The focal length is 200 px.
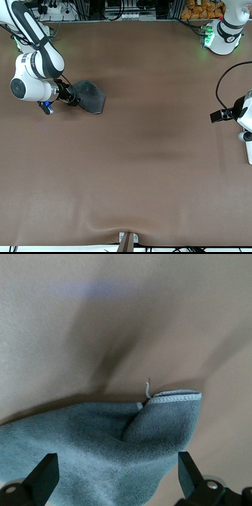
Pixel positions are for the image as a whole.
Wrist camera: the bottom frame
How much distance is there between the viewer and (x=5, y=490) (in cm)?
10.3

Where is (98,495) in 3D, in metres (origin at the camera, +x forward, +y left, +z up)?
(0.198, 0.027, -0.114)

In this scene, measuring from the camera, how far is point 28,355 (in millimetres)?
157

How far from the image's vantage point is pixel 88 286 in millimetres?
133

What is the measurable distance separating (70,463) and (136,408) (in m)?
0.081

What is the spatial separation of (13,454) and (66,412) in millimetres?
66

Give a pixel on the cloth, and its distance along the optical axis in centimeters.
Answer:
[116, 464], 16.9 centimeters

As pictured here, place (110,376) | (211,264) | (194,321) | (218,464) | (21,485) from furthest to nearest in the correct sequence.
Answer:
(218,464) > (110,376) > (194,321) > (211,264) > (21,485)

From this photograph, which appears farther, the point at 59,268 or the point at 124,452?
the point at 124,452

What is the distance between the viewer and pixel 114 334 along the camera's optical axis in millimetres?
155

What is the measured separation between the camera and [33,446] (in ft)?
0.609

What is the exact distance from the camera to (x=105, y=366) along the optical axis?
171 millimetres

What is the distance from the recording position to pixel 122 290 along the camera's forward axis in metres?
0.137

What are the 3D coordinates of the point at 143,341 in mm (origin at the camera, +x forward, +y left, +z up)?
(161, -14, 30)

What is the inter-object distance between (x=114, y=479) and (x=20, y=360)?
127 millimetres

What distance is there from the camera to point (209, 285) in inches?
5.53

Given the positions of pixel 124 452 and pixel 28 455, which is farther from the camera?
pixel 28 455

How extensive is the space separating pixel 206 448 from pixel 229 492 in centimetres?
17.0
